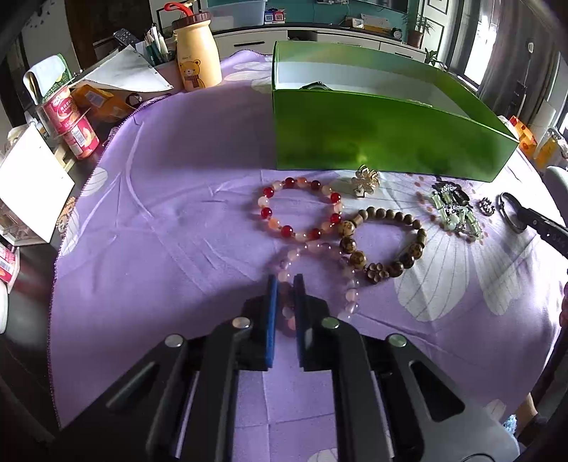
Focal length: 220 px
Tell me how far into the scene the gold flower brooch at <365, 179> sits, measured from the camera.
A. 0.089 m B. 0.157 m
B
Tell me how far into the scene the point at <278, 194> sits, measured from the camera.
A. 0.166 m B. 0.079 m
A
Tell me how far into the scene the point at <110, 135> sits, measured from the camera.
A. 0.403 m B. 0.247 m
B
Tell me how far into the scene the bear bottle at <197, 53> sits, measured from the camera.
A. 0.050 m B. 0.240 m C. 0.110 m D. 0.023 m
B
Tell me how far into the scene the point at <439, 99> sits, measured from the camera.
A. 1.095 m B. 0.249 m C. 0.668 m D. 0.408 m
B
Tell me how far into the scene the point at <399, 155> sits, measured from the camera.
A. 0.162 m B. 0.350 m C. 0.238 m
A
